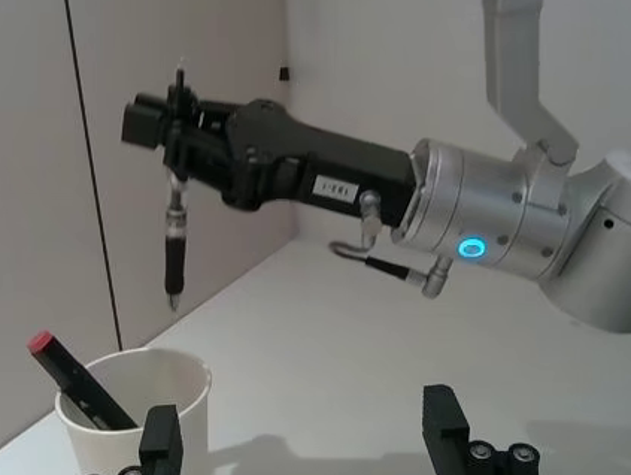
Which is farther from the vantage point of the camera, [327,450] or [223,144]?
[327,450]

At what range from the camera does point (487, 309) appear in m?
0.700

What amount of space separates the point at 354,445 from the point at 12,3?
16.86 inches

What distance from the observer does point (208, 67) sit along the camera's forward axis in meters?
0.659

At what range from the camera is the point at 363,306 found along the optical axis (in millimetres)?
704

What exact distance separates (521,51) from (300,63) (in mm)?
581

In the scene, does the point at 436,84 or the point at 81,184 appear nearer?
the point at 81,184

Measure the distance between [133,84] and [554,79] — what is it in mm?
480

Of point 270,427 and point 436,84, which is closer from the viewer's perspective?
point 270,427

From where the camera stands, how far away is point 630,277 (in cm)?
28.7

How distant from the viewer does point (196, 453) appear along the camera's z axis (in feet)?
1.104

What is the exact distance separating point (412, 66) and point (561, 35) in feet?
0.572

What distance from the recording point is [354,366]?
1.900 feet

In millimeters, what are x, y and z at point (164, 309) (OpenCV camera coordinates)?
(-166, 80, 642)

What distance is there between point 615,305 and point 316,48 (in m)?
0.593

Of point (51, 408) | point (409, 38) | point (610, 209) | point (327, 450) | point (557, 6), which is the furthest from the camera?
point (409, 38)

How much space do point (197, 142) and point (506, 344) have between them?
1.460ft

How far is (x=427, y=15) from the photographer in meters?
0.726

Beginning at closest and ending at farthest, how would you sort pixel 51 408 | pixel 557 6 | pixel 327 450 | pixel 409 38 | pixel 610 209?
pixel 610 209 < pixel 327 450 < pixel 51 408 < pixel 557 6 < pixel 409 38

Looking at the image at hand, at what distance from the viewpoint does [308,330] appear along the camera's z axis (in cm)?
64.6

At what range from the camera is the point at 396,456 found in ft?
1.489

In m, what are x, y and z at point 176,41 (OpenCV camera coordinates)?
(-0.146, -0.206, 0.602)

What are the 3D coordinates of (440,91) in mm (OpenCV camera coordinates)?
(158, -185, 753)
